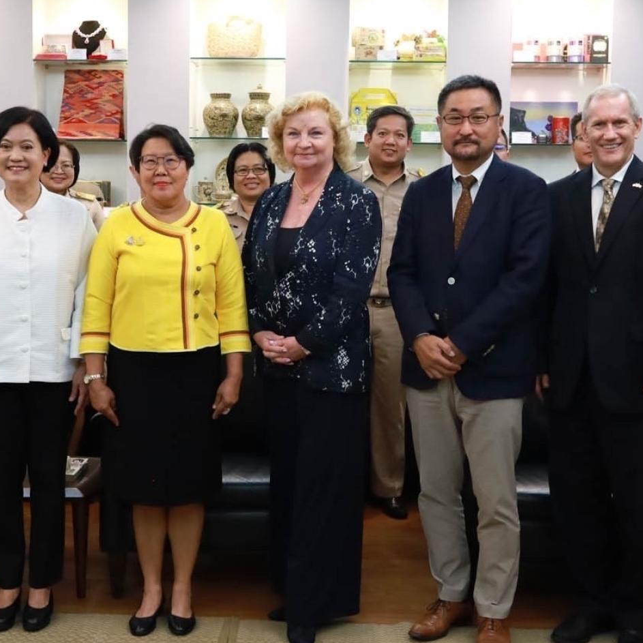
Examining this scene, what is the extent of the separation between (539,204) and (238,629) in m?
1.64

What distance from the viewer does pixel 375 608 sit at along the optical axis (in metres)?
3.17

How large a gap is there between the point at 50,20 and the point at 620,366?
4.43m

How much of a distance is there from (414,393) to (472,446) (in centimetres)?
25

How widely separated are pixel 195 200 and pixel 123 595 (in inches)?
118

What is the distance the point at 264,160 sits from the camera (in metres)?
4.27

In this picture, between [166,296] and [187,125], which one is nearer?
[166,296]

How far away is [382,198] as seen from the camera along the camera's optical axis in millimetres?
4158

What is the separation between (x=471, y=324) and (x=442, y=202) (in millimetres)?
424

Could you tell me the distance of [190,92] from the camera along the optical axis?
5488 millimetres

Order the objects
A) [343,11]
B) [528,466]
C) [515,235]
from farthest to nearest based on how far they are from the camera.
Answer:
[343,11]
[528,466]
[515,235]

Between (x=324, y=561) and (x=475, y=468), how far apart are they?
559 mm

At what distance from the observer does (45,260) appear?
285 centimetres

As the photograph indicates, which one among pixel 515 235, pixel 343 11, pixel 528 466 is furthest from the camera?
pixel 343 11

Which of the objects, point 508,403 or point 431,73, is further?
point 431,73

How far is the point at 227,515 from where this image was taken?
3213mm

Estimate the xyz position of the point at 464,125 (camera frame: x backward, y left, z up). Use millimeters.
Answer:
(-2736, -429, 588)

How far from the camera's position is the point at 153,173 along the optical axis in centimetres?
282

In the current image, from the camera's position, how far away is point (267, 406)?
2.98m

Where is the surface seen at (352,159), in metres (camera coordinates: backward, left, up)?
(-2.95, -0.10, 0.52)

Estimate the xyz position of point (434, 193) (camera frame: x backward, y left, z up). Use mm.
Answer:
(-2864, -352, 399)

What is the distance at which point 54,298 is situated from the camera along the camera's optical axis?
2.86m

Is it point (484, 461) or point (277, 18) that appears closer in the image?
point (484, 461)
